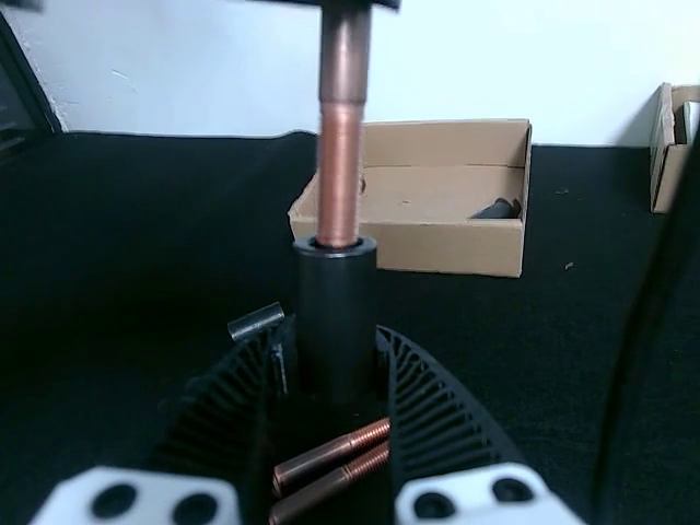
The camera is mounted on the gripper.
| range to the upright black sleeve at (330, 312) | 4.4 inches. |
| Distance (the spot at pixel (634, 25), the spot at pixel (147, 331)) | 16.5 inches. |
| the spot at pixel (510, 300) depth (from camera) | 12.2 inches. |
| the spot at pixel (84, 422)-the spot at pixel (603, 80) closer to camera | The spot at pixel (84, 422). |
| straight-line distance the spot at pixel (603, 80) to the upright black sleeve at (330, 312) | 15.5 inches. |
| distance camera to the spot at pixel (544, 439) | 9.1 inches. |
| depth of the spot at pixel (634, 25) | 14.7 inches. |
